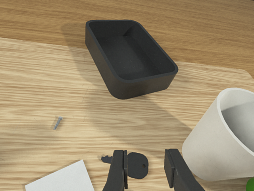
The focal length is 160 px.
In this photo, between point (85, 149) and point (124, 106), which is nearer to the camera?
point (85, 149)

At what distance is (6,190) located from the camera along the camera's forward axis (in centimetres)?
14.1

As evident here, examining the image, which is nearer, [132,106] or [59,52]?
[132,106]

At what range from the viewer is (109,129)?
20.0cm

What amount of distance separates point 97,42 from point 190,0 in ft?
1.767

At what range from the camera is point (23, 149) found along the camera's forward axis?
16.4 cm

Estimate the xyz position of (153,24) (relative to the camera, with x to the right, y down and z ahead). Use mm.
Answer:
(68, -179, 410)

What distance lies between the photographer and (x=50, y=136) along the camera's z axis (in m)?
0.178

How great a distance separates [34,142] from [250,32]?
2.213 ft

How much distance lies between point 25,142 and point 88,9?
1.085ft

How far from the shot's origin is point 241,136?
0.185m

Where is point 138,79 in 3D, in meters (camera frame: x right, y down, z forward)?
(0.015, -0.021, 0.216)

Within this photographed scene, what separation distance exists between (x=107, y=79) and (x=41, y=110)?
0.093 m

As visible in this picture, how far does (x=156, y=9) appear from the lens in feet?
1.571

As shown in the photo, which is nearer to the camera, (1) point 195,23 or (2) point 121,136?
(2) point 121,136

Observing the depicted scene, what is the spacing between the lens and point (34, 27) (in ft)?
0.962

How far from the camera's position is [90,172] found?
16.4 centimetres
